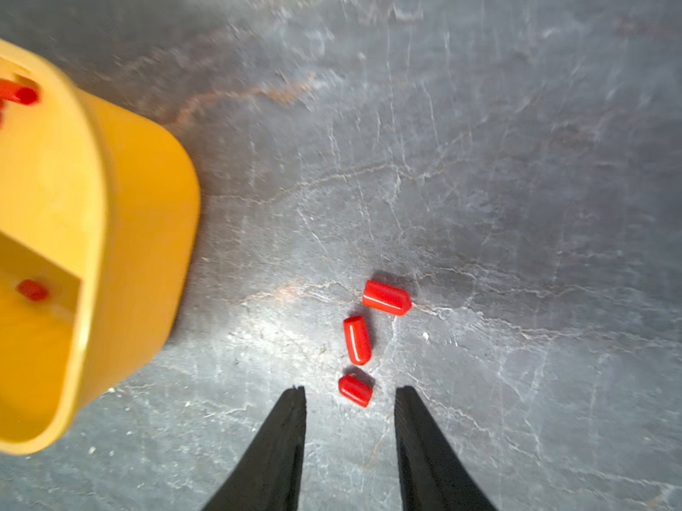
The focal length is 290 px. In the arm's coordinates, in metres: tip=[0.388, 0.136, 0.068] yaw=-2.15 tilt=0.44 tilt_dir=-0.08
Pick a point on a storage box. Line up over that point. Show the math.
Storage box: pixel (124, 199)
Spot straight below the gripper: (375, 340)
Error right in the picture: about -0.092 m
Error up in the picture: about 0.065 m
Picture right, in the arm's axes = (cos(yaw), sin(yaw)) = (cos(-2.15), sin(-2.15)) = (-0.547, -0.837)
Picture up, in the arm's axes = (-sin(yaw), cos(yaw)) = (0.837, -0.547)
Move = error right * picture right + error up * picture up = -0.092 * (-0.547, -0.837) + 0.065 * (0.837, -0.547) = (0.105, 0.041) m
New position = tip + move = (0.388, 0.136) + (0.105, 0.041) = (0.493, 0.177) m
Distance to move = sqrt(0.105^2 + 0.041^2) = 0.113 m
Already lined up (within 0.02 m)? 0.113 >= 0.02, so no
